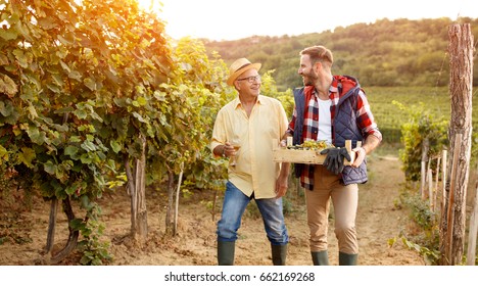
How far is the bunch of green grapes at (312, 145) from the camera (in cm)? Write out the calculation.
Endpoints: (287, 146), (332, 146)
Actual size ~ 27.3 cm
Size in pixels = 332 - 287 = 45 px
Focal length ~ 570 px
Distance from the camera = focal length * actual size / size in pixels = 570 * 27.3 / 45 = 345.8 cm
